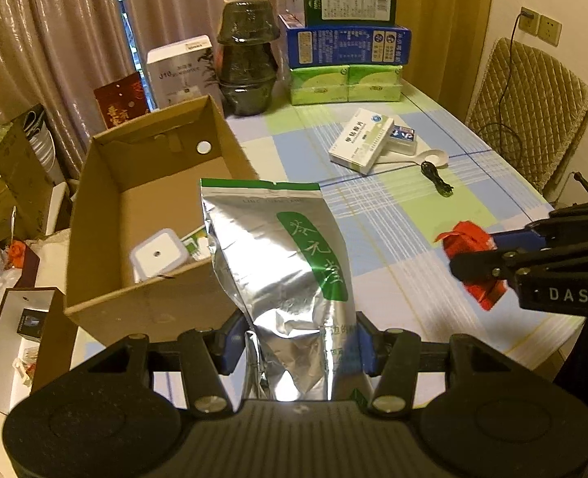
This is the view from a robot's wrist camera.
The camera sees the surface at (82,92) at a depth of 116.4 cm.
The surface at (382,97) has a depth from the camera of 65.3 cm.
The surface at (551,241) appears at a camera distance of 14.3 cm.
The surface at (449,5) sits 68.1 cm from the camera.
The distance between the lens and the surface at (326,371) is 11.7 cm.
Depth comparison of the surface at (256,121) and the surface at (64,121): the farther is the surface at (64,121).
